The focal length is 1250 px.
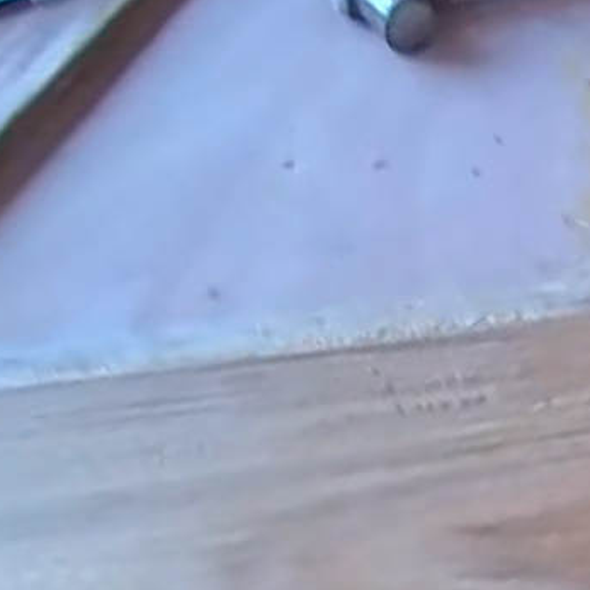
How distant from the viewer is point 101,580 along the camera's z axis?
282 millimetres

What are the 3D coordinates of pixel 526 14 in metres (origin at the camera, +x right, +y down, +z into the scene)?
(0.116, -0.140, 0.625)

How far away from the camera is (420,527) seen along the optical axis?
281mm

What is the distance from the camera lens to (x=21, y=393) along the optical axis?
35.1 cm

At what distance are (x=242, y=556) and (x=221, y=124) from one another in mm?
265

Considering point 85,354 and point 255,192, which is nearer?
point 85,354

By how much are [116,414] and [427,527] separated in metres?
0.098

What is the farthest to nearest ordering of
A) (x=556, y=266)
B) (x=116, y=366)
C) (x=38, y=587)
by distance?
1. (x=556, y=266)
2. (x=116, y=366)
3. (x=38, y=587)

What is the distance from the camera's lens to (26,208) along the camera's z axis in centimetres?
46.7

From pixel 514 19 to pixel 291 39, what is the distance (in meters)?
0.112

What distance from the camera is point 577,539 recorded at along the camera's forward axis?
273 millimetres

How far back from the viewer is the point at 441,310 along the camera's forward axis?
35.8cm

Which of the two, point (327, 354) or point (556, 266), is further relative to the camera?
point (556, 266)

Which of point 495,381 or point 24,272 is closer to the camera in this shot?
point 495,381

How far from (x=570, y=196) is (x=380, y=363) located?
0.152m

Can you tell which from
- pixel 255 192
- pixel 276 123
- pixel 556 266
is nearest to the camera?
pixel 556 266

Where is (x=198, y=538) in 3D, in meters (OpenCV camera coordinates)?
(-0.023, 0.057, 0.288)

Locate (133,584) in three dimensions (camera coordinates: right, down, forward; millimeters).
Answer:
(-36, 65, 280)

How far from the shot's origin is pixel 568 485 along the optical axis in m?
0.288

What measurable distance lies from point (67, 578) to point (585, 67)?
14.48 inches

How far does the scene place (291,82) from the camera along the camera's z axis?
559 millimetres

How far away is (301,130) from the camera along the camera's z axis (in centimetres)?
52.1

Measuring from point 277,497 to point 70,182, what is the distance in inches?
8.45
